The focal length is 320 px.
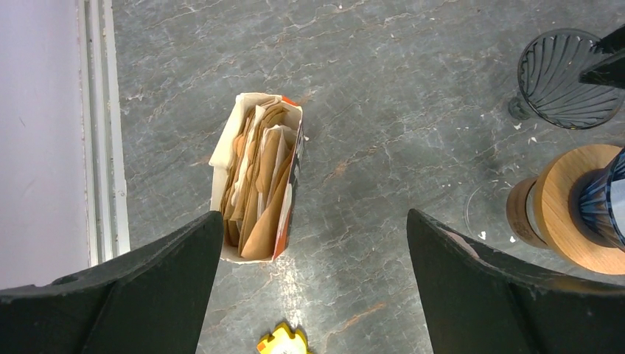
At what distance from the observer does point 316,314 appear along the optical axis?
0.370 meters

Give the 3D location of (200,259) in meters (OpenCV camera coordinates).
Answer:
(-0.044, 0.031, 0.120)

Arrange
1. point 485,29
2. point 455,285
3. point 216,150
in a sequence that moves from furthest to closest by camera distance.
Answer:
point 485,29 > point 216,150 > point 455,285

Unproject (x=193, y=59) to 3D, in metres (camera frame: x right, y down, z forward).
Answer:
(-0.162, -0.155, 0.416)

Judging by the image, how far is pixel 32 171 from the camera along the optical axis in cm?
35.4

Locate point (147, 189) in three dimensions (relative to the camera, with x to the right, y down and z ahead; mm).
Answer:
(-209, 14, 392)

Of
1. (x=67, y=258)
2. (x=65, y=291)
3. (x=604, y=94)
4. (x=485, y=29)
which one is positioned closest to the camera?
(x=65, y=291)

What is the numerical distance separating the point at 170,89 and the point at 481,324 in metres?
0.429

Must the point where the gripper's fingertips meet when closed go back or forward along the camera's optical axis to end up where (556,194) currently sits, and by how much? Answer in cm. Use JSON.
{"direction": "forward", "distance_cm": 9.3}

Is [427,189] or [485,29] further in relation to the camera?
[485,29]

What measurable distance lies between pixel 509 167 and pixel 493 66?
133 mm

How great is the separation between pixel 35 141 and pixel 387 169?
41.3 centimetres

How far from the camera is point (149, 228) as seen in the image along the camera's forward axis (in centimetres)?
38.5

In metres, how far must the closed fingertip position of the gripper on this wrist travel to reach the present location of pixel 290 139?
0.138

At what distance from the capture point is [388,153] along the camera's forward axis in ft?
1.300

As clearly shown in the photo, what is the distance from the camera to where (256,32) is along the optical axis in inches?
16.55

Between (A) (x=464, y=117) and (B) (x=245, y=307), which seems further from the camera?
(A) (x=464, y=117)

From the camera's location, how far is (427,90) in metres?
0.408

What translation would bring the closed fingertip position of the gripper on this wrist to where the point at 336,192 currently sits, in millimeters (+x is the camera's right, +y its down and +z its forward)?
(25, -1, 240)

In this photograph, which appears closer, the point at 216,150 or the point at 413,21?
the point at 216,150

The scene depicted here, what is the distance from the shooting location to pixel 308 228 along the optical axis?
384 millimetres

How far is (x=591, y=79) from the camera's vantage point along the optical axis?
319 mm

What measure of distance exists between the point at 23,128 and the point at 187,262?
382 mm

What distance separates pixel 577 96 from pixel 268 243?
0.373 meters

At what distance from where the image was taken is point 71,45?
0.433m

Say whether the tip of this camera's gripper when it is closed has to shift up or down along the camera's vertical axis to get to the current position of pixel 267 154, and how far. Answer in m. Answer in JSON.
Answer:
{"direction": "up", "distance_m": 0.039}

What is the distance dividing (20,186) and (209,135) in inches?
7.96
